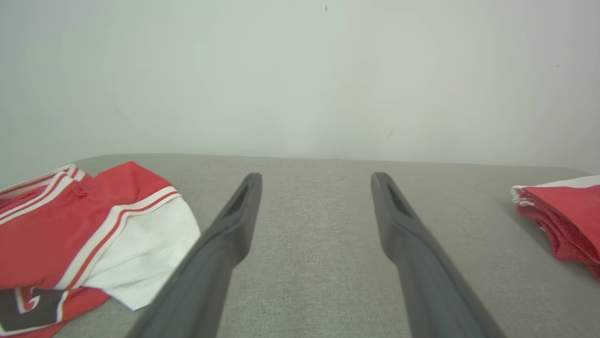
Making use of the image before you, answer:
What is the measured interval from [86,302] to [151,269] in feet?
0.16

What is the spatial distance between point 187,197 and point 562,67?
2.797 ft

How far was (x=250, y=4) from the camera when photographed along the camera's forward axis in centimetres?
50.2

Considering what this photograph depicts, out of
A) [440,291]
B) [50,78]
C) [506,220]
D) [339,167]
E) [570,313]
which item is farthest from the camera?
[50,78]

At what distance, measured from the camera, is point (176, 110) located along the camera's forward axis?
0.58m

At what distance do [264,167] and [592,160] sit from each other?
0.96 metres

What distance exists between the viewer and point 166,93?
1.840 feet

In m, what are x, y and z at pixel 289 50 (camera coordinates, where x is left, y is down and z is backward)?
(0.019, -0.237, -0.541)

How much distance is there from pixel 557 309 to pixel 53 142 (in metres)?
0.88

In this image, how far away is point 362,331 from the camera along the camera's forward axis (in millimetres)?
206

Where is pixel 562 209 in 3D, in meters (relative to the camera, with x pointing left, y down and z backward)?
(-0.297, 0.046, -0.280)

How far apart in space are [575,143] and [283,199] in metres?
0.86

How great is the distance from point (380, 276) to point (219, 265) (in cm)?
21.3

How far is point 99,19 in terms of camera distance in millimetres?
493

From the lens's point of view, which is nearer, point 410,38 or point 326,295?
point 326,295

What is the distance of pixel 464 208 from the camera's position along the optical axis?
35.4 cm

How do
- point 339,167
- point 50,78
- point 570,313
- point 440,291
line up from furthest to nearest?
1. point 50,78
2. point 339,167
3. point 570,313
4. point 440,291

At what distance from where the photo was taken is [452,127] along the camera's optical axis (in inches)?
25.23

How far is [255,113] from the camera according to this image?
59.3cm

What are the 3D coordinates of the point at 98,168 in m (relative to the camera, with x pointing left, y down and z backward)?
(0.314, 0.000, -0.424)

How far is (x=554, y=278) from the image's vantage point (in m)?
0.26

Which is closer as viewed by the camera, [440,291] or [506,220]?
[440,291]
